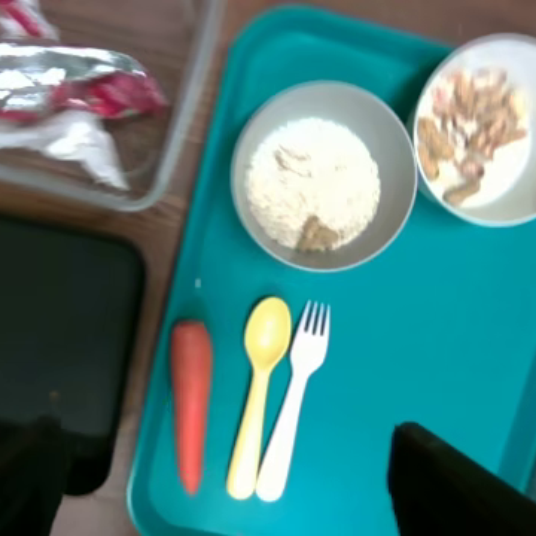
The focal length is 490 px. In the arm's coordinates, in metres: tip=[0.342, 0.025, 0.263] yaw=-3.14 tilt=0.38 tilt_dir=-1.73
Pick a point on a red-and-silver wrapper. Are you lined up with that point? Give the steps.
Red-and-silver wrapper: at (14, 81)
Where the gripper would land: (205, 284)
Offset right in the image ≈ -0.117 m
Offset up in the image ≈ 0.129 m
Image right, in the arm's axes = (cos(yaw), sin(yaw)) = (cos(-3.14), sin(-3.14)) = (-1.000, -0.002)
Image up, in the arm's axes = (-sin(yaw), cos(yaw)) = (0.002, -1.000)
Move = offset right × image right + offset up × image up = -0.117 × (-1.000, -0.002) + 0.129 × (0.002, -1.000) = (0.117, -0.129) m
Goal = tip + move = (0.342, 0.025) + (0.117, -0.129) = (0.459, -0.104) m
Length of the move = √(0.117² + (-0.129)²) = 0.174 m
Lined up (within 0.02 m)? 0.174 ≥ 0.02, so no
